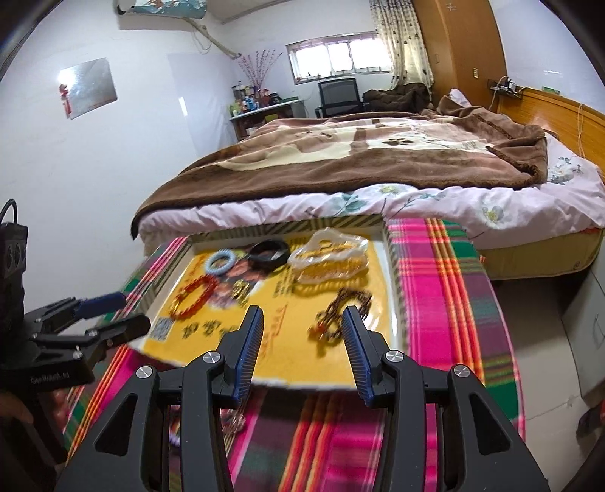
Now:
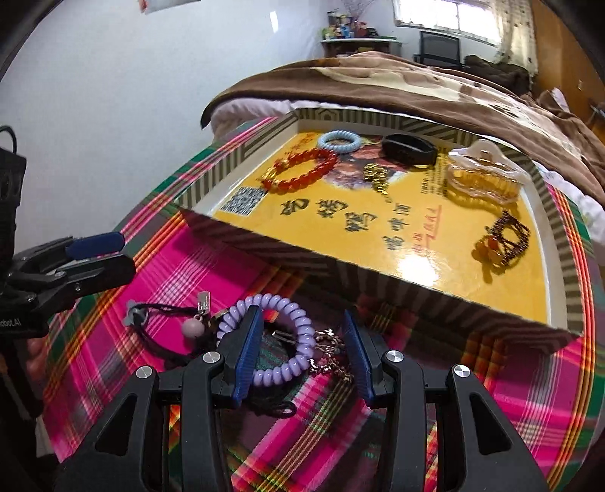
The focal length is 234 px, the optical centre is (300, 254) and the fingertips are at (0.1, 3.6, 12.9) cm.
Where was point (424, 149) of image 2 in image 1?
[279, 252]
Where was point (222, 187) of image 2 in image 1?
[149, 315]
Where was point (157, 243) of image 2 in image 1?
[116, 363]
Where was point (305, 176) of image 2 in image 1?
[194, 304]
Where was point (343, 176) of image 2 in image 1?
[220, 298]
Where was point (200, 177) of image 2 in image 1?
[134, 307]
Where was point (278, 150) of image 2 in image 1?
[181, 276]
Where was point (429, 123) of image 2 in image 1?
[285, 223]
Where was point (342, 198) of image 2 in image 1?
[218, 317]
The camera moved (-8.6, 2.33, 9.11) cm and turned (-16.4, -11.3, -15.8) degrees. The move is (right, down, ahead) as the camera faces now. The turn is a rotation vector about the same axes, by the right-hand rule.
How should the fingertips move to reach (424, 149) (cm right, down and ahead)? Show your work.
Same point in image 1: (279, 252)
Lens distortion: too large to triangulate
Estimated depth ≈ 20.9 cm
Right of the camera ≈ 13.5 cm
Down from the camera ≈ -11.4 cm
From the fingertips = (right, down, depth) − fingertips = (13.5, -11.4, 20.9) − (0.1, 3.6, 12.9) = (13.4, -15.0, 8.0) cm
Between the fingers? no
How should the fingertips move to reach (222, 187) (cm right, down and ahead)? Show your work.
Same point in image 1: (149, 315)
Lens distortion: too large to triangulate
Estimated depth ≈ 22.2 cm
Right of the camera ≈ -8.0 cm
Down from the camera ≈ -6.8 cm
From the fingertips = (right, down, depth) − fingertips = (-8.0, -6.8, 22.2) − (0.1, 3.6, 12.9) = (-8.1, -10.4, 9.3) cm
Between the fingers? no
